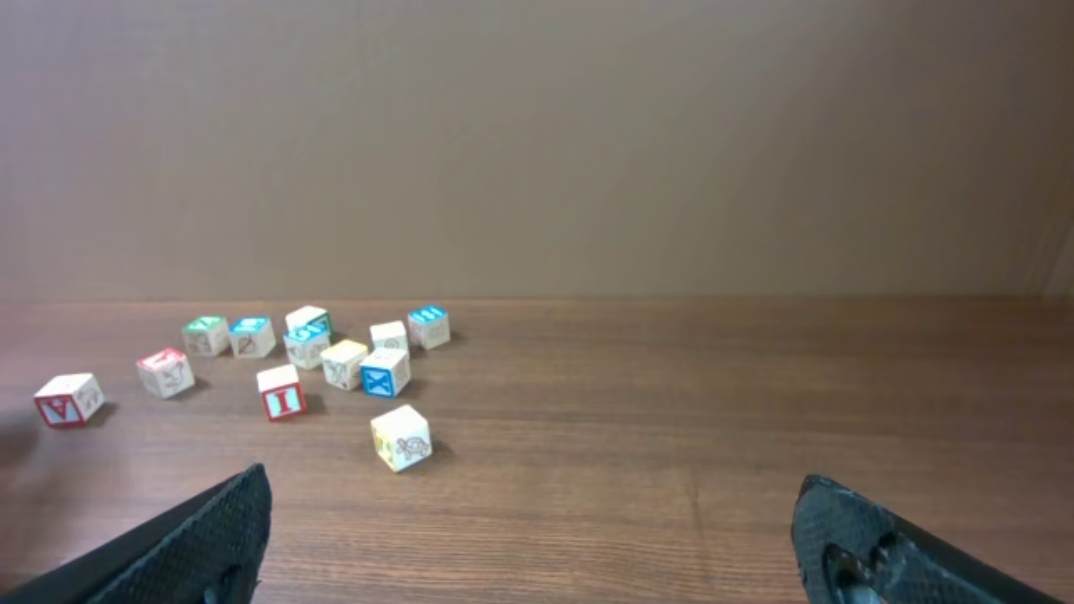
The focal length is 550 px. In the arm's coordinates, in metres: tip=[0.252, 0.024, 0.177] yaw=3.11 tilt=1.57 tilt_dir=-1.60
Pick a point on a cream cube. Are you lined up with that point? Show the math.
Cream cube: at (344, 354)
Going straight down, the gripper lands: below the image
Gap right in the image ≈ -0.171 m
Gap up in the image ≈ 0.337 m
Image right, in the arm's axes = (cos(yaw), sin(yaw)) = (cos(3.11), sin(3.11)) = (-1.000, 0.032)
Image up, in the arm's axes = (-sin(yaw), cos(yaw)) = (-0.032, -1.000)
Move = gap right × image right + gap up × image up = -0.171 × (-1.000, 0.032) + 0.337 × (-0.032, -1.000) = (0.160, -0.342) m
Goal = tip + move = (0.252, 0.024) + (0.160, -0.342) = (0.412, -0.318) m
Length of the move = √(0.160² + (-0.342)²) = 0.378 m
Lined up (within 0.02 m)? 0.378 ≥ 0.02, so no
